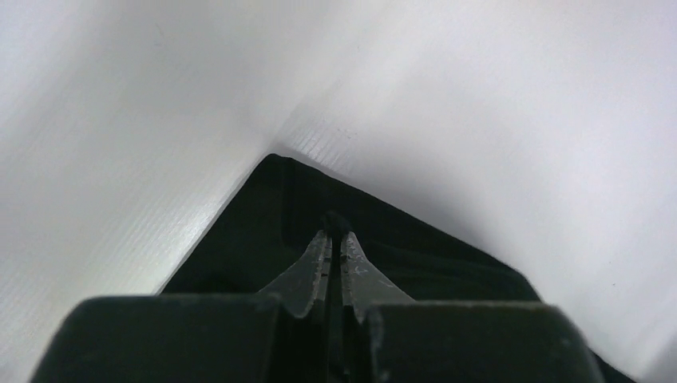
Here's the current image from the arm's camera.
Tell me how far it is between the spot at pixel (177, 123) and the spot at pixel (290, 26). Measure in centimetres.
Approximately 8.5 cm.
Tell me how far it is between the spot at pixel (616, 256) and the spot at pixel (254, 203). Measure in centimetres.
Approximately 34.5 cm.
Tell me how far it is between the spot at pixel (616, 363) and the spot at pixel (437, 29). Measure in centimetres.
Approximately 41.1 cm.
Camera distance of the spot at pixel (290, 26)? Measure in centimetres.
Approximately 19.7 cm.
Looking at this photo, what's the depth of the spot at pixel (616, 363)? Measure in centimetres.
Approximately 37.5 cm.
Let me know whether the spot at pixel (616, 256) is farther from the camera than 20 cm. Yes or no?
Yes.
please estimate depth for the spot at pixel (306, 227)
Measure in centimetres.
Approximately 23.0 cm.
